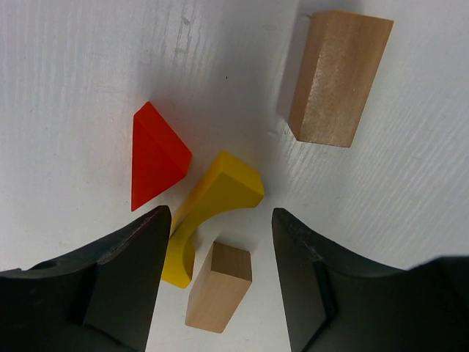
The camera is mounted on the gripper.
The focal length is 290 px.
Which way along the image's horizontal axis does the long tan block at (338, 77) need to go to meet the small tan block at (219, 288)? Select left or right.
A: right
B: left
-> B: left
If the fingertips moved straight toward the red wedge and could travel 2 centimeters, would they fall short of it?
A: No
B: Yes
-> B: Yes
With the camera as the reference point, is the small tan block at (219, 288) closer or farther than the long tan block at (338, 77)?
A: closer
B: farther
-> B: farther
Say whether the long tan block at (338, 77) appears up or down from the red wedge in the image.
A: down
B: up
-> B: up
